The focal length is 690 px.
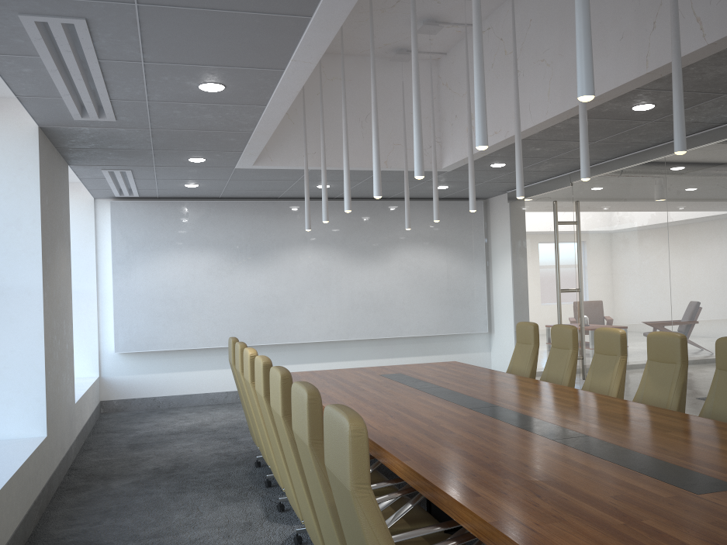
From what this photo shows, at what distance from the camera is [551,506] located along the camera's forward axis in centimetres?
297

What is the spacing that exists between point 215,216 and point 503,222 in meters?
5.11

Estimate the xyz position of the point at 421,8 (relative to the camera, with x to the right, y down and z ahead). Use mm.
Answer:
(654, -2962, 7748)

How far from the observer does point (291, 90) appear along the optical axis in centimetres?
556

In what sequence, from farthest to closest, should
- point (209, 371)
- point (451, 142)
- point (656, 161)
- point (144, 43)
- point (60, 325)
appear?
point (209, 371) → point (451, 142) → point (656, 161) → point (60, 325) → point (144, 43)

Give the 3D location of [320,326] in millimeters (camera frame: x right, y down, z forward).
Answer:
(-745, 949, 12018)

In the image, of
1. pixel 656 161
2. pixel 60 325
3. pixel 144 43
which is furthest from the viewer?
pixel 656 161

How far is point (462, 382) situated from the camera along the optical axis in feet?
22.6

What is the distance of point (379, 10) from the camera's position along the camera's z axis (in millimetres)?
7754

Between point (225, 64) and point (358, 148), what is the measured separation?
14.3ft

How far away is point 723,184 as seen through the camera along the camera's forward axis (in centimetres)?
749

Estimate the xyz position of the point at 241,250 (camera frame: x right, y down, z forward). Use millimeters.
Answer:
(-2066, -368, 11688)

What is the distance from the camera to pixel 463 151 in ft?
28.9

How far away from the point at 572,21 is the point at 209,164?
182 inches

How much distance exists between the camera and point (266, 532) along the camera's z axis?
17.5 feet

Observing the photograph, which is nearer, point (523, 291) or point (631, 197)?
point (631, 197)

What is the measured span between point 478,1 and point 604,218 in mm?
6350

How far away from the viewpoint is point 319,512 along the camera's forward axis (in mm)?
3515

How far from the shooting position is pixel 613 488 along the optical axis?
3.19m

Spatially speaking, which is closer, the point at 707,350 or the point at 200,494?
the point at 200,494

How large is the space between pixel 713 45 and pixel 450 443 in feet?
10.9

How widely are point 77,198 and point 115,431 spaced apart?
3928 mm

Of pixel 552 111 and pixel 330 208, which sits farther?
pixel 330 208
